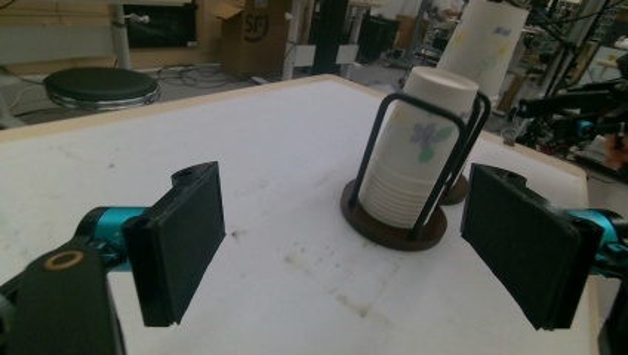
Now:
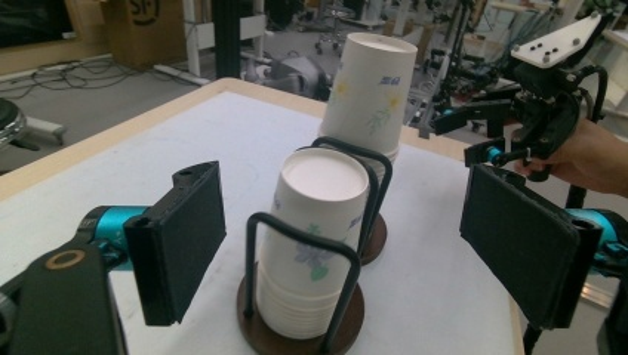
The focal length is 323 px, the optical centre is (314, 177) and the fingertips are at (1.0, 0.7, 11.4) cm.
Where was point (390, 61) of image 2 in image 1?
[504, 15]
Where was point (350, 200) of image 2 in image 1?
[466, 90]
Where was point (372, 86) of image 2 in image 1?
[486, 35]
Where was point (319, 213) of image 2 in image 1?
[441, 97]
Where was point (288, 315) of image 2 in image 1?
[389, 197]
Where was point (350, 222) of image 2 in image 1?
[461, 112]
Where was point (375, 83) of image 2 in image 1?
[489, 33]
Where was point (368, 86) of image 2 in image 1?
[482, 35]
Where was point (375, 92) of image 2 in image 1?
[487, 40]
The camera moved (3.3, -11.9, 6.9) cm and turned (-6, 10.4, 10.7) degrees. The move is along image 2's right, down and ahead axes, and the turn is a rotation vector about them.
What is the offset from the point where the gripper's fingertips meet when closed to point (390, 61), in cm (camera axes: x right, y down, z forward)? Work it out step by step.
In image 1: (504, 15)
Lens distortion: small
With the camera's turn undone = (504, 15) rotated by (6, -10.4, -10.7) degrees = (407, -42)
Disparity in y = -42 − 61 = -103 px
Pixels from centre = -42 − 177 = -219 px
Depth = (focal length × move down − pixels from centre × move ahead) ÷ disparity = (323 × (-11.9) − (-219) × 6.9) ÷ (-103) = (-3843.7 − (-1511.1)) ÷ (-103) = -2332.6 ÷ (-103) = 22.6 cm
Right of the camera = (x − centre x) × depth ÷ focal length = (390 − 314) × 22.6 ÷ 323 = 5.3 cm
Down from the camera = (y − centre y) × depth ÷ focal length = (61 − 177) × 22.6 ÷ 323 = -8.1 cm
From the fingertips = (right, down, depth) − fingertips = (5.3, -8.1, 22.6) − (1.0, 0.7, 11.4) = (4.3, -8.8, 11.2) cm
Between the fingers? no
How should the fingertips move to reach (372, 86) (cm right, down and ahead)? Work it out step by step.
In image 1: (486, 35)
Lens distortion: small
With the camera's turn undone = (486, 35) rotated by (6, -10.4, -10.7) degrees = (393, -20)
Disparity in y = -20 − 86 = -106 px
Pixels from centre = -20 − 177 = -197 px
Depth = (focal length × move down − pixels from centre × move ahead) ÷ disparity = (323 × (-11.9) − (-197) × 6.9) ÷ (-106) = (-3843.7 − (-1359.3)) ÷ (-106) = -2484.4 ÷ (-106) = 23.4 cm
Right of the camera = (x − centre x) × depth ÷ focal length = (372 − 314) × 23.4 ÷ 323 = 4.2 cm
Down from the camera = (y − centre y) × depth ÷ focal length = (86 − 177) × 23.4 ÷ 323 = -6.6 cm
From the fingertips = (right, down, depth) − fingertips = (4.2, -6.6, 23.4) − (1.0, 0.7, 11.4) = (3.2, -7.3, 12.0) cm
Between the fingers? no
